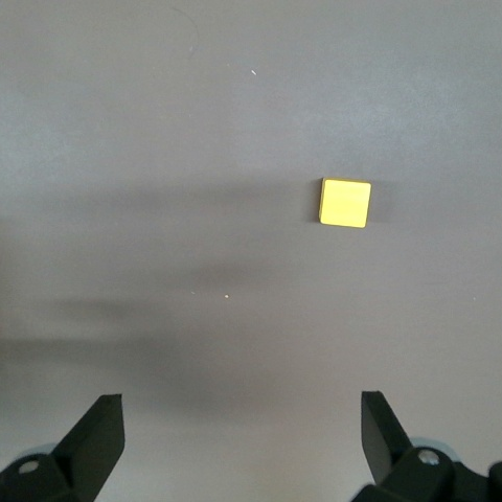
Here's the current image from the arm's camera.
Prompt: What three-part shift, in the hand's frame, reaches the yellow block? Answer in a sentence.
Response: Measured from the fingertips in the gripper frame, the yellow block lies 9.6 centimetres to the right, 8.5 centimetres up and 29.1 centimetres forward.

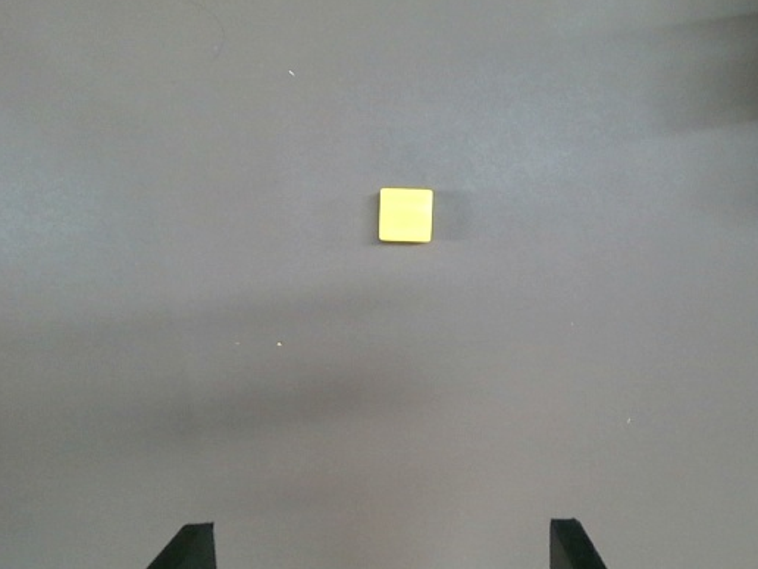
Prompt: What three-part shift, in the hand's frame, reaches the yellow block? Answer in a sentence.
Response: Measured from the fingertips in the gripper frame, the yellow block lies 0.1 centimetres to the right, 12.5 centimetres up and 39.5 centimetres forward.

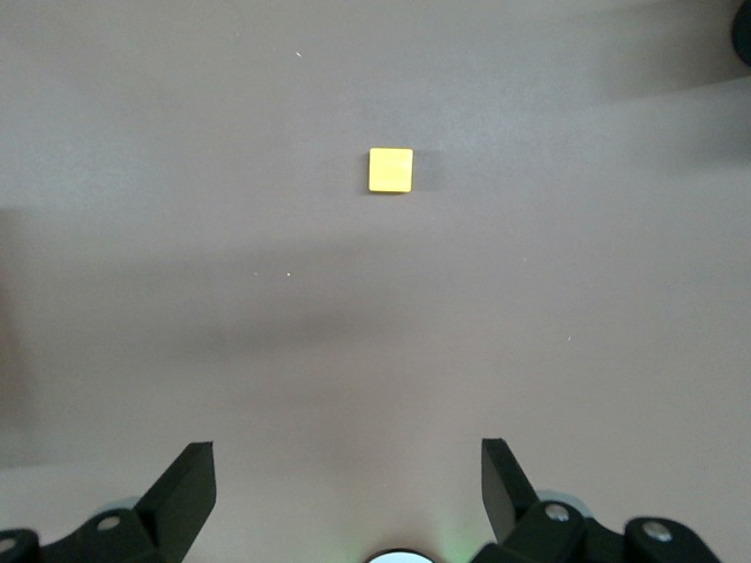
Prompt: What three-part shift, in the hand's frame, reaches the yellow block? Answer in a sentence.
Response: Measured from the fingertips in the gripper frame, the yellow block lies 2.8 centimetres to the right, 15.5 centimetres up and 39.0 centimetres forward.

